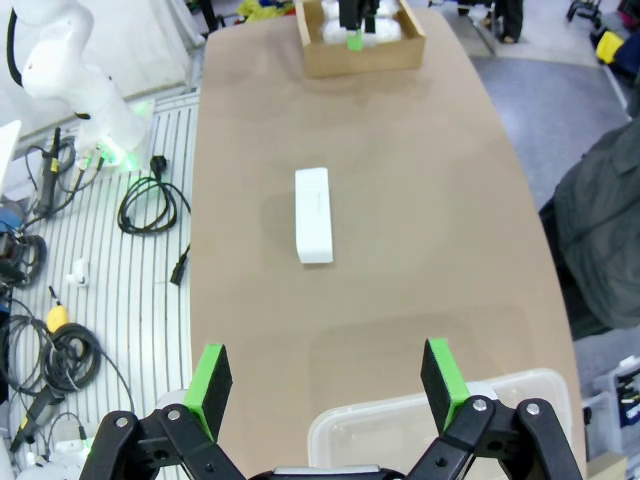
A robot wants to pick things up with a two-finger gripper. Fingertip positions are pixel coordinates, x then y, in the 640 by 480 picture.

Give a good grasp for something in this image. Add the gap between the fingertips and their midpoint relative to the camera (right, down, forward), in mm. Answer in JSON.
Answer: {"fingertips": [[292, 218], [336, 215]], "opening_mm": 66, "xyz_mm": [-9, -46, 536]}

